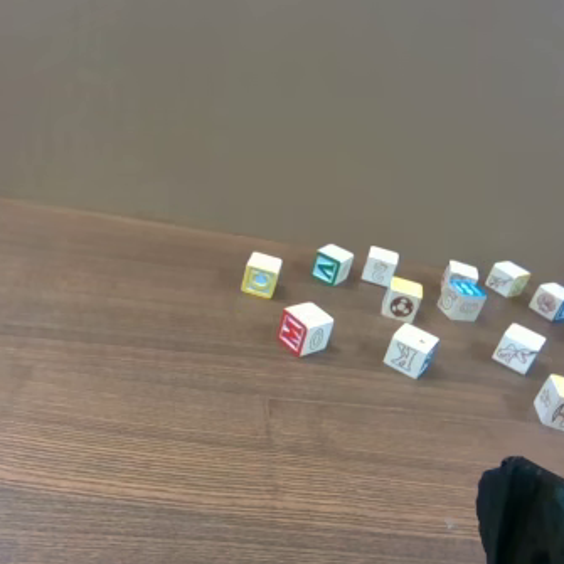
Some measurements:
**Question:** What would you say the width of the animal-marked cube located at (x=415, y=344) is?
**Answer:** Something like 1.4 inches.

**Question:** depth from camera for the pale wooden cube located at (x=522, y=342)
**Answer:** Approximately 18.6 inches.

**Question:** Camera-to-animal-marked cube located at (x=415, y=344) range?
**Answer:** Maybe 17.2 inches.

